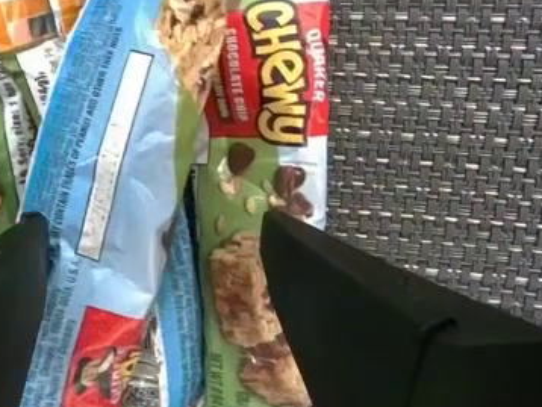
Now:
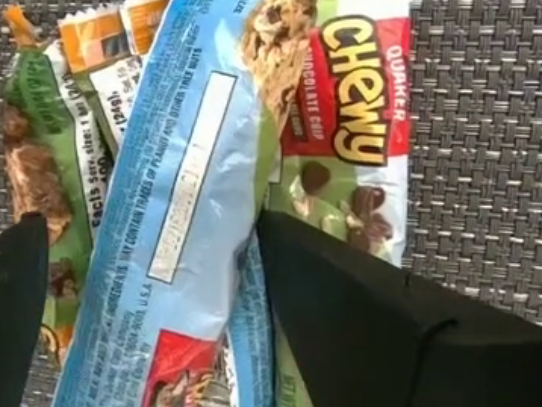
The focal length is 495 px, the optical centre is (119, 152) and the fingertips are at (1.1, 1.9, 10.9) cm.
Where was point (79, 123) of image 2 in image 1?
[7, 104]
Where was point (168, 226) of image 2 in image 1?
[93, 205]
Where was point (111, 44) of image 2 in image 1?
[38, 24]
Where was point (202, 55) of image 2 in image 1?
[122, 34]
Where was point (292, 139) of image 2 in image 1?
[219, 121]
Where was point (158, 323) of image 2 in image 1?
[84, 299]
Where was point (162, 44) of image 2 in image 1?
[86, 23]
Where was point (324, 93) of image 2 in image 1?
[248, 74]
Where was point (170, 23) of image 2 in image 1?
[94, 2]
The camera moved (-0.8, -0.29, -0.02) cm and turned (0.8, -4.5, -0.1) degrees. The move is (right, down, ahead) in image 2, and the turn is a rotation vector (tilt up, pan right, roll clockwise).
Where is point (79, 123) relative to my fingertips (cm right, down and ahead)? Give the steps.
Same point in image 1: (7, 104)
Lens distortion: small
Corrected for the turn = (7, 104) rotated by (-0.8, 4.5, 0.1) degrees = (47, 111)
Disparity in x = 47 - 79 = -32 px
Pixels from centre = 47 - 119 = -72 px
Depth = (focal length * move right - pixels from centre * move ahead) / disparity = (495 * (-0.8) - (-72) * (-0.02)) / (-32) = (-396 - 1.44) / (-32) = -397.44 / (-32) = 12.4 cm
Right of the camera = (x - centre x) * depth / focal length = (79 - 119) * 12.4 / 495 = -1.0 cm
Down from the camera = (y - centre y) * depth / focal length = (123 - 152) * 12.4 / 495 = -0.7 cm
Offset = (right, down, depth) - fingertips = (-1.0, -0.7, 12.4) - (1.1, 1.9, 10.9) = (-2.1, -2.6, 1.5) cm
If I closed now, would that point be between the fingertips? no
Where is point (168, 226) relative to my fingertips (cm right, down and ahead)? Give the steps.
Same point in image 1: (93, 205)
Lens distortion: small
Corrected for the turn = (93, 205) rotated by (-0.8, 4.5, 0.1) degrees = (132, 212)
Disparity in x = 132 - 168 = -36 px
Pixels from centre = 132 - 119 = 13 px
Depth = (focal length * move right - pixels from centre * move ahead) / disparity = (495 * (-0.8) - 13 * (-0.02)) / (-36) = (-396 - (-0.26)) / (-36) = -395.74 / (-36) = 11.0 cm
Right of the camera = (x - centre x) * depth / focal length = (168 - 119) * 11.0 / 495 = 1.1 cm
Down from the camera = (y - centre y) * depth / focal length = (226 - 152) * 11.0 / 495 = 1.6 cm
Offset = (right, down, depth) - fingertips = (1.1, 1.6, 11.0) - (1.1, 1.9, 10.9) = (0.0, -0.3, 0.1) cm
If I closed now, would that point be between the fingertips? yes
